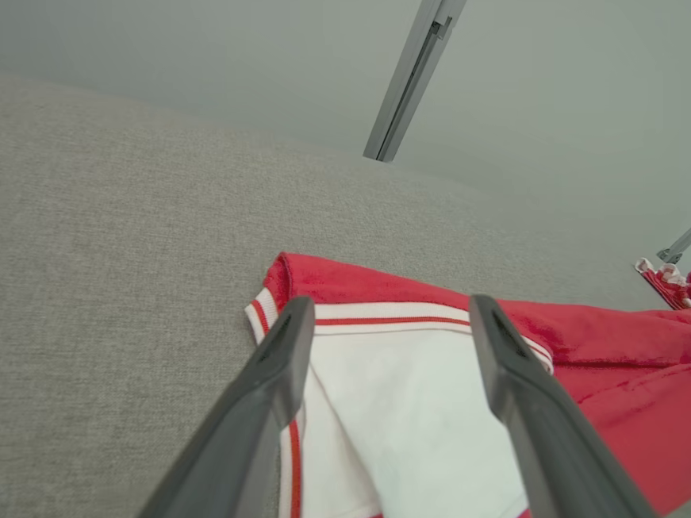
Q: Please identify which of the point at (119, 292) and the point at (117, 472) is nearest the camera. Use a full sentence.
A: Between the point at (119, 292) and the point at (117, 472), the one that comes first in depth is the point at (117, 472).
Q: Is the point at (201, 193) more than 0.2m from where the picture was taken?
A: Yep.
Q: Is the camera more than 0.3m away from the point at (83, 378)?
A: Nope.
Q: Answer this for the image: the point at (35, 110) closer to the camera than the point at (13, 188)?
A: Nope.
Q: I'd like the distance from the camera to the point at (285, 85). Round it. Tell me briefly.
A: From the lens, the point at (285, 85) is about 0.66m away.
